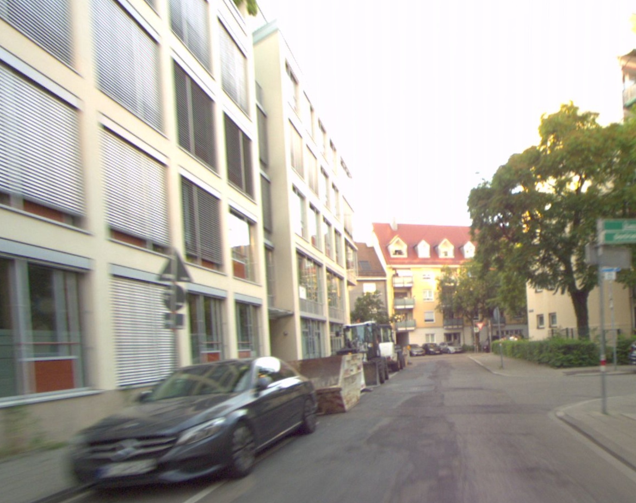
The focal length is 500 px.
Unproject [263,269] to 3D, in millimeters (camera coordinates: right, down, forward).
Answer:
(-1888, 804, 20821)

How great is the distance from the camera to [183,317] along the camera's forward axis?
14.5 m

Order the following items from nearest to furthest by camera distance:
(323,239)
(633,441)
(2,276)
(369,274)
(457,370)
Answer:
1. (633,441)
2. (2,276)
3. (457,370)
4. (323,239)
5. (369,274)

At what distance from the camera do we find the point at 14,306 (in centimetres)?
984

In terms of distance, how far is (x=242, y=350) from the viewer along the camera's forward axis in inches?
719

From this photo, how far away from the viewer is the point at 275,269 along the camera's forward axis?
1007 inches

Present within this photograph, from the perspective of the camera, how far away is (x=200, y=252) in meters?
16.4

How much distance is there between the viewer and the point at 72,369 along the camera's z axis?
10731mm

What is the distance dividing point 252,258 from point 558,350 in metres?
13.2

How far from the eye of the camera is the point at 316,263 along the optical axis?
29663 mm

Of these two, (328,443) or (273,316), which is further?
(273,316)

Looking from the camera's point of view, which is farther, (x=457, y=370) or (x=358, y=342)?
(x=457, y=370)

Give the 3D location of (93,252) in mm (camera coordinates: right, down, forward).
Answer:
(-4288, 173, 11652)

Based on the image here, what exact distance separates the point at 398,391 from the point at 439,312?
5050cm

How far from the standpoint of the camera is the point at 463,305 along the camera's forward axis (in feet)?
199

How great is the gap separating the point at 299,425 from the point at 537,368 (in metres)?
14.8

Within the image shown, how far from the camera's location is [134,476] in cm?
524

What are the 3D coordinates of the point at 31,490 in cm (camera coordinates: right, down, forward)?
(-354, 309, 693)

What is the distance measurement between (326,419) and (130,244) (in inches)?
245

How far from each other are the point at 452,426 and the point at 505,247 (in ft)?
67.0

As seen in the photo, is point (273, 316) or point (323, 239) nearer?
point (273, 316)

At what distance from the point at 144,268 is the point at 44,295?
83.7 inches

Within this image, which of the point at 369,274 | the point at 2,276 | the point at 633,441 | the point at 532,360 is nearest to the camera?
the point at 633,441
